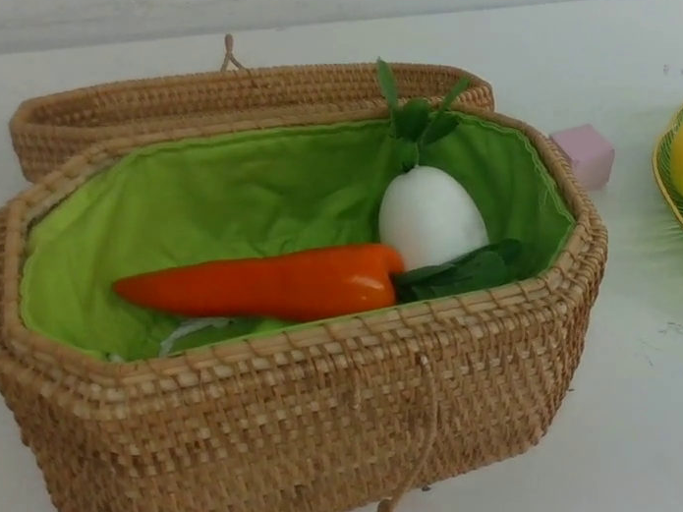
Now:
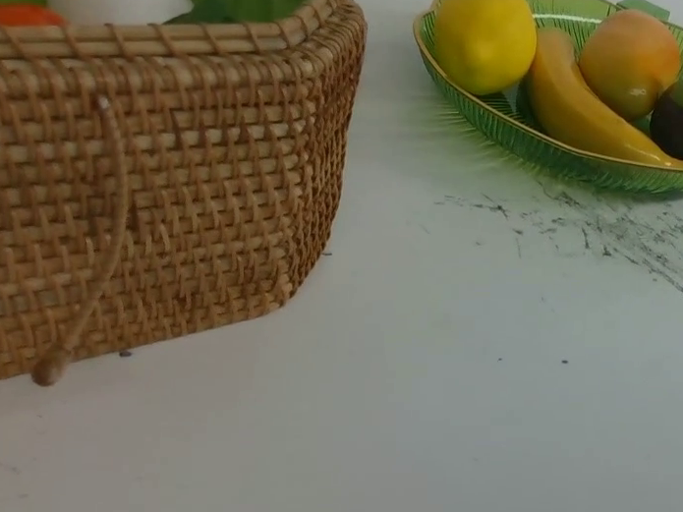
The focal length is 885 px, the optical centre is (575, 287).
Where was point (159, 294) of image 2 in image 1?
[451, 453]
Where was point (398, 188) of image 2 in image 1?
[628, 316]
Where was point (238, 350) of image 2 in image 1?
[502, 490]
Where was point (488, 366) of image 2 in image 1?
out of view
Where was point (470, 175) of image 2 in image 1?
out of view
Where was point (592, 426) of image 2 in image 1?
out of view
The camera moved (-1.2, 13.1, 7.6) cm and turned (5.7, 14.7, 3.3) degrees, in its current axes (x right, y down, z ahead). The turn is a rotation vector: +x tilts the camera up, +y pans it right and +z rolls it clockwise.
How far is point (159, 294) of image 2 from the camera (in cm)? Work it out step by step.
Match in image 1: (451, 453)
Lens distortion: small
Without the rotation = (451, 453) rotated by (-5.7, -14.7, -3.3) degrees = (212, 577)
Parallax in y = 577 - 294 = 283 px
Pixels from centre = 577 - 287 = 290 px
Depth = (focal length · move down - pixels from centre · move ahead) / parallax = (885 · 13.1 - 290 · 7.6) / 283 = (11593.5 - 2204) / 283 = 9389.5 / 283 = 33.2 cm
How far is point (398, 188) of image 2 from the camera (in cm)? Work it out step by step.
Match in image 1: (628, 316)
Lens distortion: small
Without the rotation = (628, 316) rotated by (-5.7, -14.7, -3.3) degrees = (402, 410)
Parallax in y = 410 - 188 = 222 px
Pixels from centre = 410 - 287 = 123 px
Depth = (focal length · move down - pixels from centre · move ahead) / parallax = (885 · 13.1 - 123 · 7.6) / 222 = (11593.5 - 934.8) / 222 = 10658.7 / 222 = 48.0 cm
